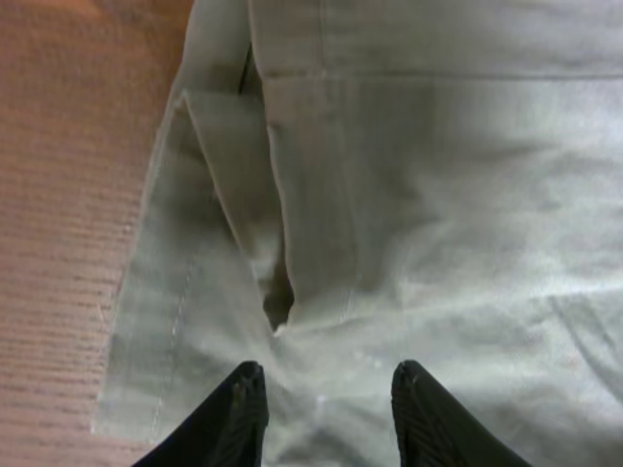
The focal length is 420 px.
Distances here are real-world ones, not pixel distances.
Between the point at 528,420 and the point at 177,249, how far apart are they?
0.471 feet

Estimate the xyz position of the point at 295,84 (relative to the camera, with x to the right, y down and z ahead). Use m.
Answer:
(-0.005, -0.045, 0.127)

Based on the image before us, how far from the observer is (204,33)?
0.124 meters

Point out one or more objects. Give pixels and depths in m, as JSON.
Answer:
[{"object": "layered cloth", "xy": [497, 195], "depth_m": 0.139}]

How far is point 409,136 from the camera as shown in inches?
5.23

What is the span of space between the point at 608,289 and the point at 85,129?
0.184m

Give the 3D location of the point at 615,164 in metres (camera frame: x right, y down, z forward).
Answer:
(0.105, -0.024, 0.140)

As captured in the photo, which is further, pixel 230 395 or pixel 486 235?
pixel 486 235

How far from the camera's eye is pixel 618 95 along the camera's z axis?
13.5 cm

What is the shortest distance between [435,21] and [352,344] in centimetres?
10.8

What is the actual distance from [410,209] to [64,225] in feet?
0.357

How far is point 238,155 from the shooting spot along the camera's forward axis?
0.128 metres

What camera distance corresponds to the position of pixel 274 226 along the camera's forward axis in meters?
0.131

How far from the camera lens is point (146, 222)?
13.5 centimetres

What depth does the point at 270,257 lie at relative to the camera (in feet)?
0.438

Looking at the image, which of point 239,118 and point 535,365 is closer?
point 239,118

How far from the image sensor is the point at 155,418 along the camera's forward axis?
14.7 centimetres

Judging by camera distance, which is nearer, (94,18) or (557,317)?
(94,18)
